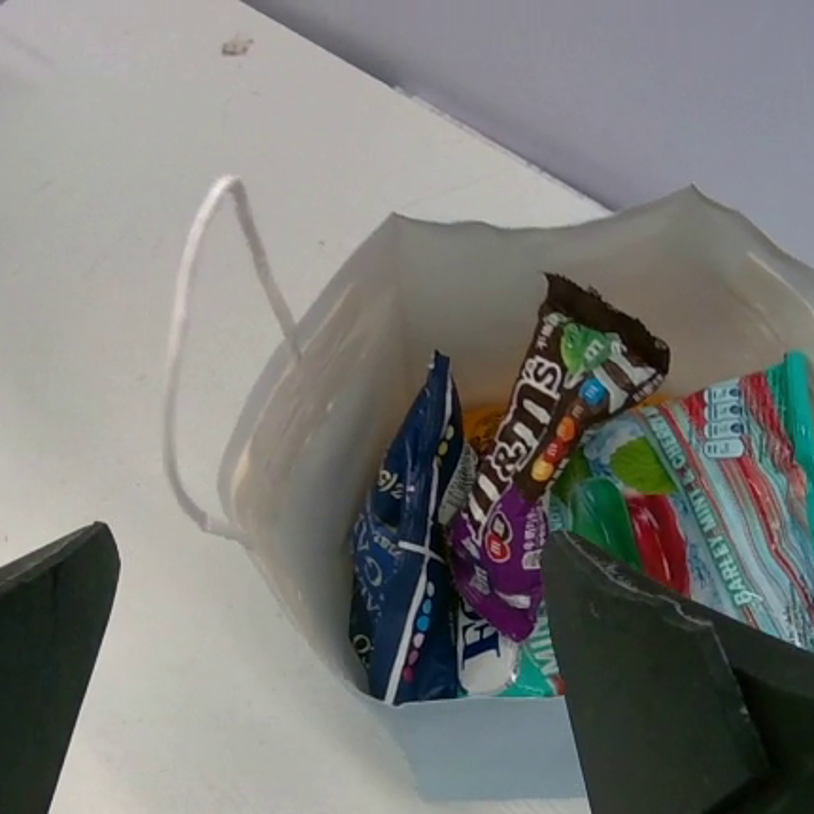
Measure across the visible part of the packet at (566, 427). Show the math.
Real size ≈ 12.0 cm
Edges: (492, 623), (612, 308)
Apparent size = √((612 − 492)² + (623 − 308)²) = 337 px
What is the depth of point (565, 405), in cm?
23.5
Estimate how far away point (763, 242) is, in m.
0.248
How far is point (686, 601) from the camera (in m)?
0.107
